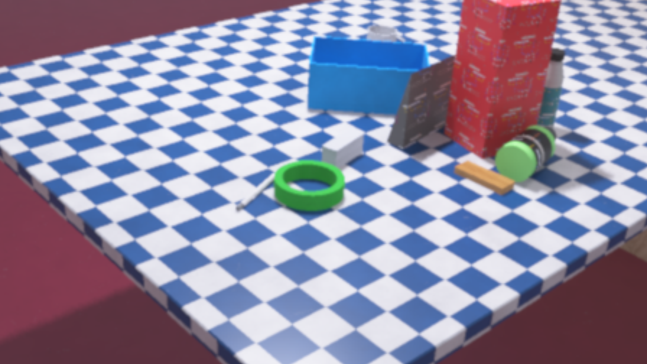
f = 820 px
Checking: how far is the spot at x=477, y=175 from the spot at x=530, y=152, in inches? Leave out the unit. 3.3
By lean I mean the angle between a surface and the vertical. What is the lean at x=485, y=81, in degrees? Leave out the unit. 0
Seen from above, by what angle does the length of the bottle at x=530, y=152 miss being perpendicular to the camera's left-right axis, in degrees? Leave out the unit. 35
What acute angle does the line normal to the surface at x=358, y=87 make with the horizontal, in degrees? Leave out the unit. 0
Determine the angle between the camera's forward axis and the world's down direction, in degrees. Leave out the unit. 60
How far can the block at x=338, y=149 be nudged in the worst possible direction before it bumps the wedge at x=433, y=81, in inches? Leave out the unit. 2.2
